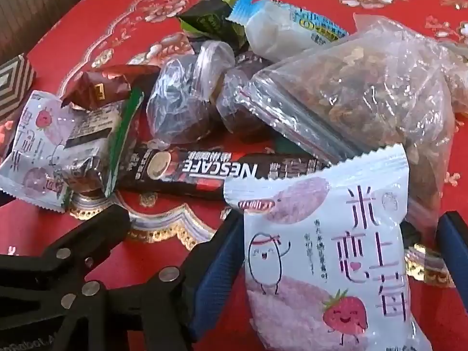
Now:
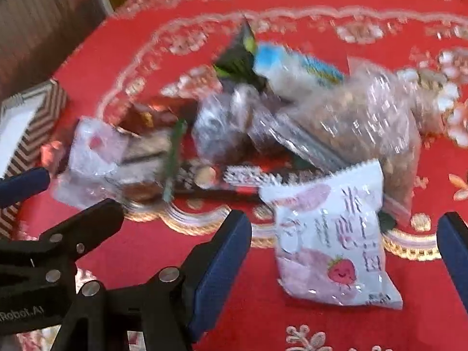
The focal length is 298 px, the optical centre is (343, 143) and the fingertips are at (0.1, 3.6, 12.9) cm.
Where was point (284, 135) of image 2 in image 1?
[264, 106]
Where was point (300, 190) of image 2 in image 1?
[283, 189]
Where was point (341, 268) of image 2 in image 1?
[344, 310]
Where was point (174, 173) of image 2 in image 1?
[122, 158]
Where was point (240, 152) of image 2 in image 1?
[205, 130]
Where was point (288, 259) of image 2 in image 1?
[262, 294]
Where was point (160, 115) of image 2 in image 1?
[113, 85]
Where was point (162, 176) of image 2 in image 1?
[106, 162]
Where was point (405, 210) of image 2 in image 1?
[432, 218]
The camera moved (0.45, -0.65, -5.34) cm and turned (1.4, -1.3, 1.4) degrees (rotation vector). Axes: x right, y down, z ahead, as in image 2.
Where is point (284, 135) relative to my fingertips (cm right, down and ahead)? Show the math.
In image 1: (264, 106)
Lens distortion: small
Corrected for the turn = (264, 106) rotated by (-1.4, 1.3, -1.4) degrees = (271, 115)
Parallax in y = 115 − 135 = -20 px
Pixels from centre = 115 − 143 = -28 px
Depth = (focal length × move down − pixels from centre × move ahead) / parallax = (298 × (-0.65) − (-28) × (-5.34)) / (-20) = (-193.7 − 149.52) / (-20) = -343.22 / (-20) = 17.2 cm
Right of the camera = (x − centre x) × depth / focal length = (284 − 343) × 17.2 / 298 = -3.4 cm
Down from the camera = (y − centre y) × depth / focal length = (135 − 143) × 17.2 / 298 = -0.5 cm
From the fingertips = (right, down, depth) − fingertips = (-3.4, -0.5, 17.2) − (0.1, 3.6, 12.9) = (-3.5, -4.1, 4.3) cm
Between the fingers? no
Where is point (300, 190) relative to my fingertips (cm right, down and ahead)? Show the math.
In image 1: (283, 189)
Lens distortion: small
Corrected for the turn = (283, 189) rotated by (-1.4, 1.3, -1.4) degrees = (291, 198)
Parallax in x = 291 − 300 = -9 px, too small to triangulate
Estimated depth ≈ 15.4 cm
Right of the camera = (x − centre x) × depth / focal length = (300 − 343) × 15.4 / 298 = -2.2 cm
Down from the camera = (y − centre y) × depth / focal length = (190 − 143) × 15.4 / 298 = 2.4 cm
From the fingertips = (right, down, depth) − fingertips = (-2.2, 2.4, 15.4) − (0.1, 3.6, 12.9) = (-2.3, -1.2, 2.5) cm
Between the fingers? no
